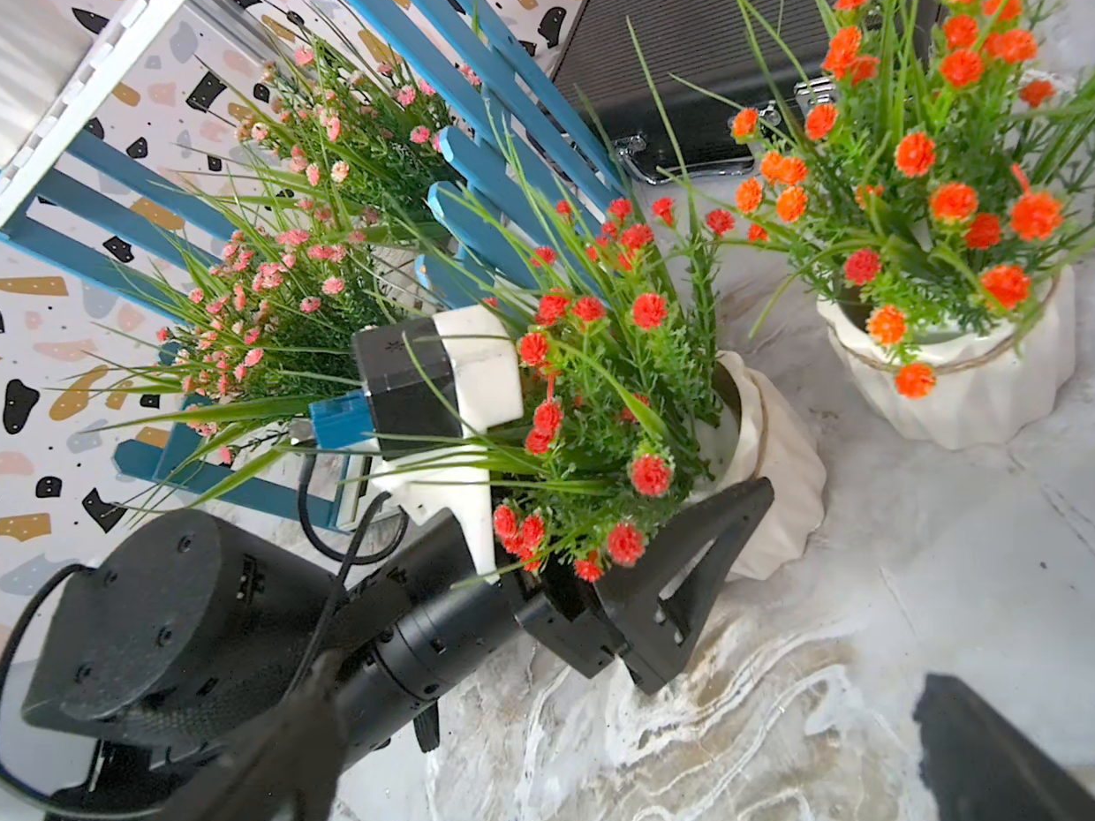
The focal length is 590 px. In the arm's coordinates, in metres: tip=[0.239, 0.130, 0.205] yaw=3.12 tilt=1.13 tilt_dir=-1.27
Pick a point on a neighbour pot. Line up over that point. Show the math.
Neighbour pot: pixel (1001, 377)
Where the gripper would land: (913, 749)
Gap right in the picture ≈ 0.067 m
Gap up in the picture ≈ 0.105 m
Picture right, in the arm's axes = (cos(yaw), sin(yaw)) = (cos(3.12), sin(3.12)) = (-1.000, 0.022)
Picture up, in the arm's axes = (-sin(yaw), cos(yaw)) = (-0.022, -1.000)
Move = gap right · picture right + gap up · picture up = 0.067 · (-1.000, 0.022) + 0.105 · (-0.022, -1.000) = (-0.069, -0.104) m
Goal = tip + move = (0.239, 0.130) + (-0.069, -0.104) = (0.170, 0.026) m
Distance to move = √((-0.069)² + (-0.104)²) = 0.125 m
Lined up before the move (within 0.02 m)? 0.125 ≥ 0.02, so no
